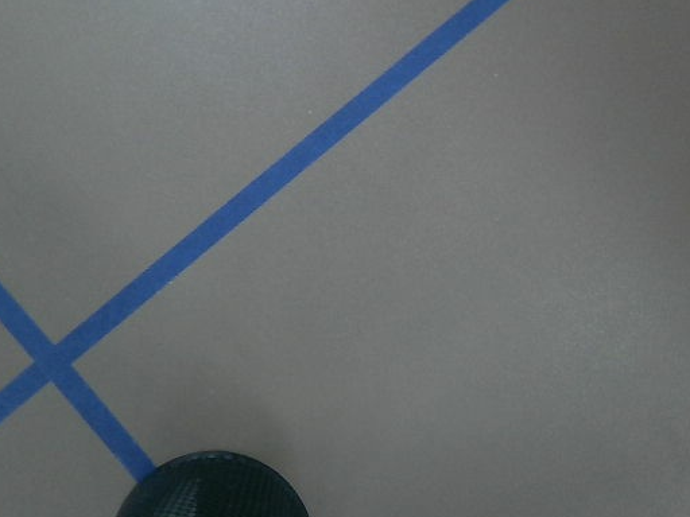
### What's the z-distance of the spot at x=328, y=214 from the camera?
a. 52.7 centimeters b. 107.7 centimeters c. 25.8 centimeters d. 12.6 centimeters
c

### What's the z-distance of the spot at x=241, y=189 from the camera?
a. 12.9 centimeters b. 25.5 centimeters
b

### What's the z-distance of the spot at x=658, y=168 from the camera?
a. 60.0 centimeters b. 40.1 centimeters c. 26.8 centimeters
c

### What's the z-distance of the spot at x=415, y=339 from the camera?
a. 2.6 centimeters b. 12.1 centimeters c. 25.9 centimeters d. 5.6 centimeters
c

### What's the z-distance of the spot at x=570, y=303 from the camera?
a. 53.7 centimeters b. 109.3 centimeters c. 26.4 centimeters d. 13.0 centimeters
c

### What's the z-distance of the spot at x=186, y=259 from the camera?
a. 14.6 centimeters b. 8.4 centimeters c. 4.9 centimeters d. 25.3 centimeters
d

